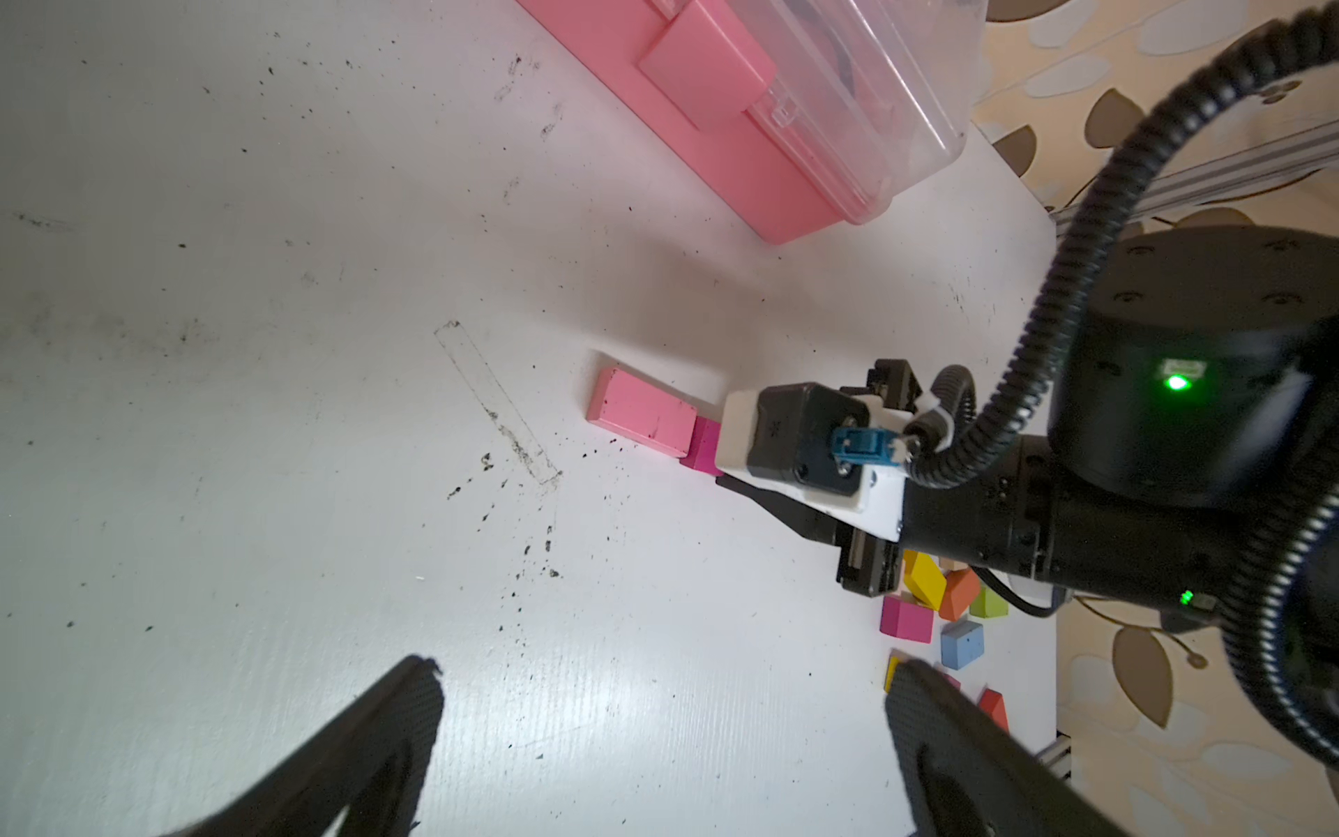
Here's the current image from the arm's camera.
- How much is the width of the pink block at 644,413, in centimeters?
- 3 centimeters
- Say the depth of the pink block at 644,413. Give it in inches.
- 10 inches
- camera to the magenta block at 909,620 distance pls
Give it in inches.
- 16 inches
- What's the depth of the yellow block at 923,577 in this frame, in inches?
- 16 inches
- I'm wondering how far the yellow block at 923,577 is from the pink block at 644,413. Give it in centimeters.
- 32 centimeters
